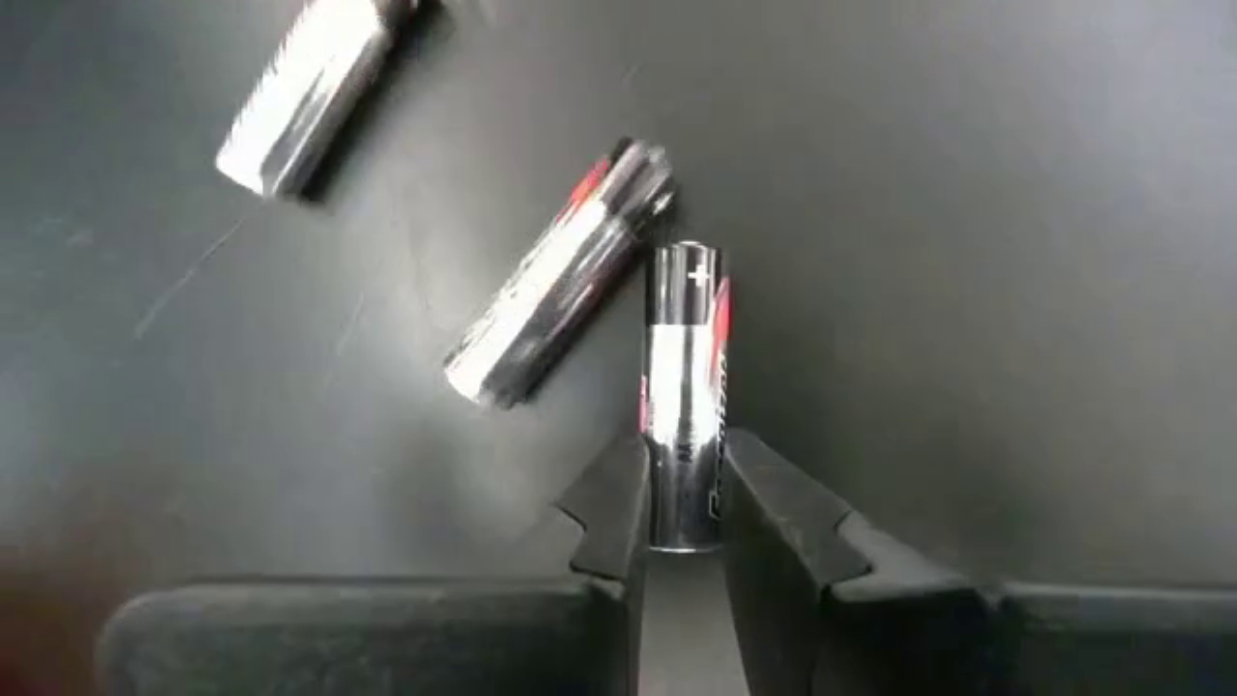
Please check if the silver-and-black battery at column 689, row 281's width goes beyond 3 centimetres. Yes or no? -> No.
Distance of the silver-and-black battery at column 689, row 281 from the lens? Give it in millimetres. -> About 101 millimetres.
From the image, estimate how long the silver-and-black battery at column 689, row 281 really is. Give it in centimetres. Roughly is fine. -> About 5 centimetres.
